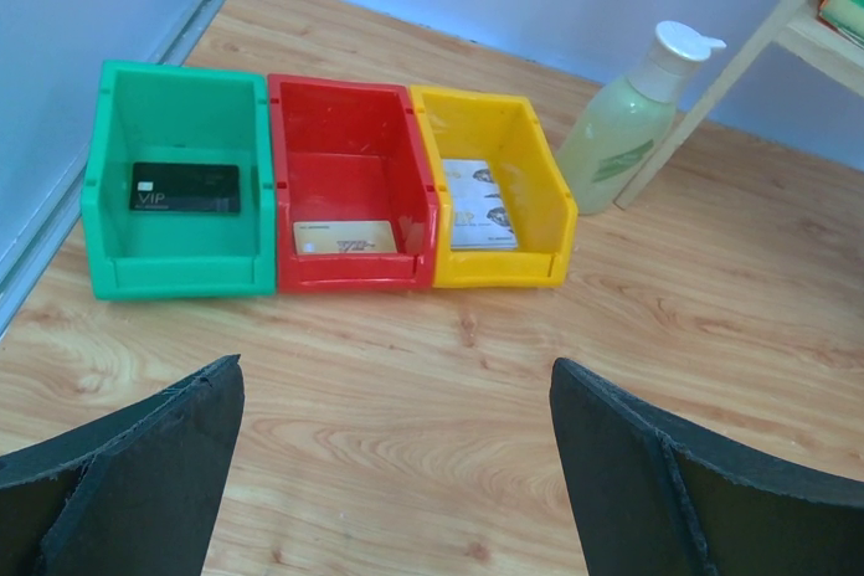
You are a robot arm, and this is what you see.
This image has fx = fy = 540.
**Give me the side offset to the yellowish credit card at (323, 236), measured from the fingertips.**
6.5 centimetres left

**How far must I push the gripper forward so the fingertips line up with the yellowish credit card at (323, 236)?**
25.1 centimetres

